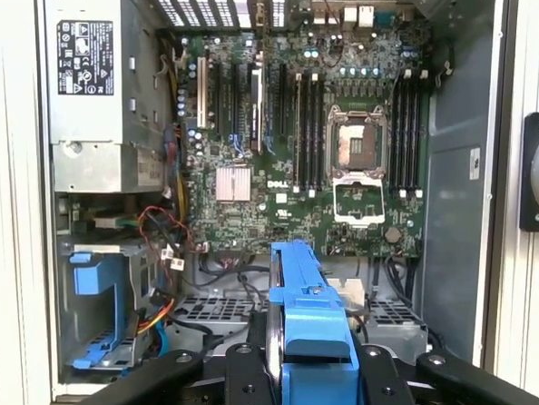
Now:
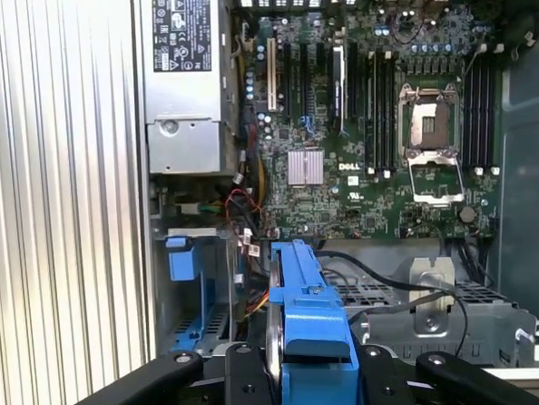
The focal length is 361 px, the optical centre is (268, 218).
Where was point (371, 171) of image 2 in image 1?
[296, 190]
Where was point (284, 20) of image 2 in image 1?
[217, 39]
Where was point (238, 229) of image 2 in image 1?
[157, 244]
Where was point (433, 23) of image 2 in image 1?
[361, 47]
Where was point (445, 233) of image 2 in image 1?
[371, 252]
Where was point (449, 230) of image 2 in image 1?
[375, 249]
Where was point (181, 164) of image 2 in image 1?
[85, 184]
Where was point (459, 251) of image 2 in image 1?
[387, 269]
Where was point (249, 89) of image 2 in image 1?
[180, 106]
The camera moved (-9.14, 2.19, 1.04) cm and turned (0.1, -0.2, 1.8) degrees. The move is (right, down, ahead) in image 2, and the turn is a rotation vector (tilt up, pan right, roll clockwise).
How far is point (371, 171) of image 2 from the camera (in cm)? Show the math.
In image 1: (296, 190)
Lens distortion: small
Corrected for the turn = (296, 190) rotated by (-0.1, 0.2, -1.8) degrees = (296, 190)
Shift in x = 296 - 371 = -75 px
Pixels from centre = 296 - 268 = 28 px
Depth = (focal length × move right - pixels from centre × move ahead) / shift = (361 × (-9.14) - 28 × 1.04) / (-75) = (-3299.54 - 29.12) / (-75) = -3328.66 / (-75) = 44.4 cm
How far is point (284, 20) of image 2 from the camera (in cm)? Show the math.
In image 1: (217, 39)
Lens distortion: small
Corrected for the turn = (217, 39) rotated by (-0.1, 0.2, -1.8) degrees = (213, 42)
Shift in x = 213 - 284 = -71 px
Pixels from centre = 213 - 268 = -55 px
Depth = (focal length × move right - pixels from centre × move ahead) / shift = (361 × (-9.14) - (-55) × 1.04) / (-71) = (-3299.54 - (-57.2)) / (-71) = -3242.34 / (-71) = 45.7 cm
